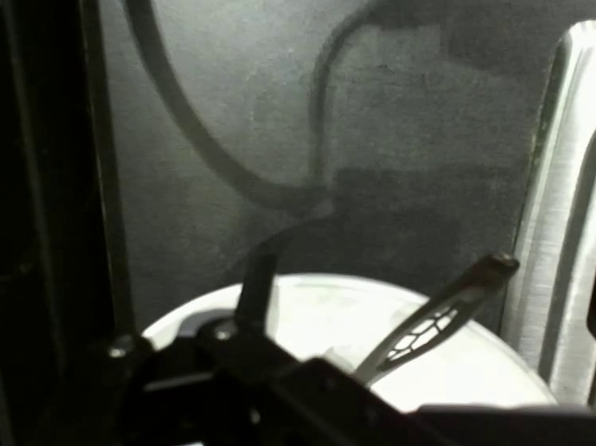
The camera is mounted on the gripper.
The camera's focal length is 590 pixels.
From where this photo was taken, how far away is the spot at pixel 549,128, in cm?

22.3 cm

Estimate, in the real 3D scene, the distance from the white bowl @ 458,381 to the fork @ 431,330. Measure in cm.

4.2 cm

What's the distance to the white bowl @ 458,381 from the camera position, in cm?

20.8 cm

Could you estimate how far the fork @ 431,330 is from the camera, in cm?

17.9 cm

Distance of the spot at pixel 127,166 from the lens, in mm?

256 mm

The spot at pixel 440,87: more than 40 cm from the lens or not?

nope

